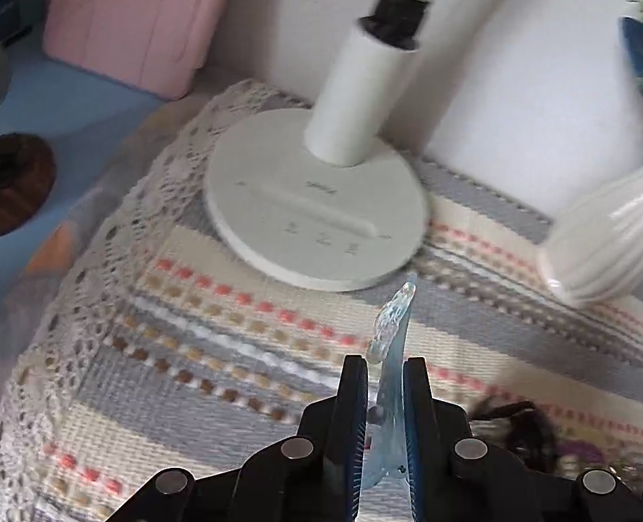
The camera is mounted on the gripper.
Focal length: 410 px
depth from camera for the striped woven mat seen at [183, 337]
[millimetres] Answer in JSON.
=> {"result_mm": 195}
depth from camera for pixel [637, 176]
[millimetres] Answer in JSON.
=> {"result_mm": 224}
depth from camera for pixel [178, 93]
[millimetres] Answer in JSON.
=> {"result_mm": 282}
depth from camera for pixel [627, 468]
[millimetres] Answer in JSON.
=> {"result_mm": 221}
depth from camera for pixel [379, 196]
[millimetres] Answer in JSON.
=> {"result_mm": 271}
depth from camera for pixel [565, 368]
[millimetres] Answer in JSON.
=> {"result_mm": 259}
